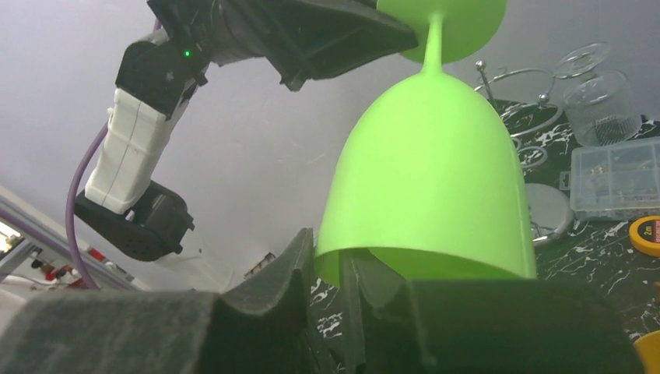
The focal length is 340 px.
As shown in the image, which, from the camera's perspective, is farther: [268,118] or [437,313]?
[268,118]

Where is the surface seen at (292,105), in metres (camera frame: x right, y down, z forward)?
(-0.094, -0.208, 0.828)

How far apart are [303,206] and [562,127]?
0.635m

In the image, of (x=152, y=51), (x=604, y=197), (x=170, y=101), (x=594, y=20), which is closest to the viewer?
(x=152, y=51)

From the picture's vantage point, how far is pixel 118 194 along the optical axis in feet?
1.348

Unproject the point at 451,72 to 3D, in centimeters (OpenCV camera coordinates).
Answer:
(35.2, -34.6, 98.3)

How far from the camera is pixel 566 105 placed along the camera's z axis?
423 millimetres

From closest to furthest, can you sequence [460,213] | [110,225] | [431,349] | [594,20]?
1. [431,349]
2. [460,213]
3. [110,225]
4. [594,20]

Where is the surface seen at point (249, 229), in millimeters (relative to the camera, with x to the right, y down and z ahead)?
(-218, 104, 905)

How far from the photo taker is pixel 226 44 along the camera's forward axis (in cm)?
28.4

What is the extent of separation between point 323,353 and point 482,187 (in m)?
0.594

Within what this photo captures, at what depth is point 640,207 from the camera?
0.465m

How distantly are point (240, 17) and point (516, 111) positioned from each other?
30.43 inches

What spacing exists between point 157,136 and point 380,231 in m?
0.331

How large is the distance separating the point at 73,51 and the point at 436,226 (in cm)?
82.5

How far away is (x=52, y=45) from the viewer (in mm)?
644

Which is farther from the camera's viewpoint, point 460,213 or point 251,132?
point 251,132

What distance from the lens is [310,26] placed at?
227 millimetres

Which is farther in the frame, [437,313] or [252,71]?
[252,71]

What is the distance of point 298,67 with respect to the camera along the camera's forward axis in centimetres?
25.3

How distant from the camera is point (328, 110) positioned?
0.866 metres

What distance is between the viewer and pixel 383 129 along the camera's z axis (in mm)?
128

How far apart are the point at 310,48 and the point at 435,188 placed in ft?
0.575
